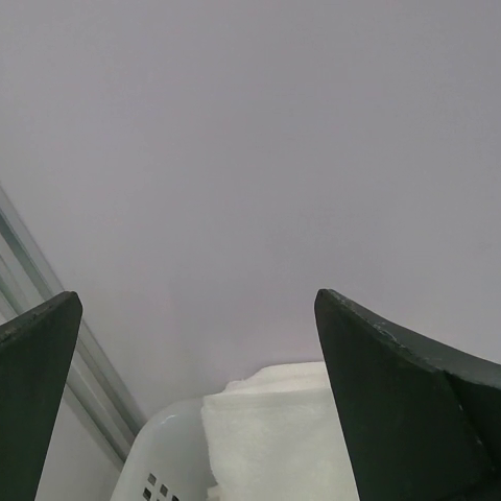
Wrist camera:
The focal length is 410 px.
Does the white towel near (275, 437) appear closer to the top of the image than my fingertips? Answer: No.
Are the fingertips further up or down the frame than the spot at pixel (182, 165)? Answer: Down.
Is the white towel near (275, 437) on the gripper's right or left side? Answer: Right.
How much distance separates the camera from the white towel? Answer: 8 inches.
